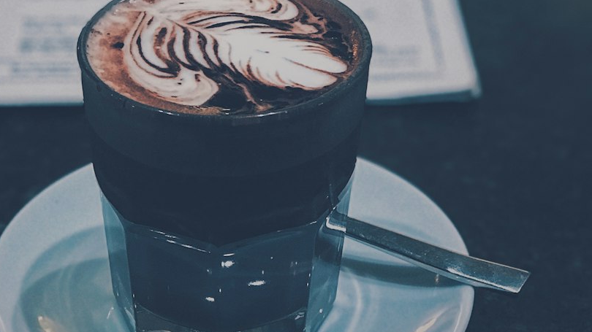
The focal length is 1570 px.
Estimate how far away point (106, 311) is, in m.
0.467
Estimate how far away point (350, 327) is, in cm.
45.9
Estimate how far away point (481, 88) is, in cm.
58.6
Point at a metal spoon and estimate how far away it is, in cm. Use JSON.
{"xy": [430, 255], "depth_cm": 46.7}
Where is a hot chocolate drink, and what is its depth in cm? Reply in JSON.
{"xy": [223, 159], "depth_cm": 42.1}
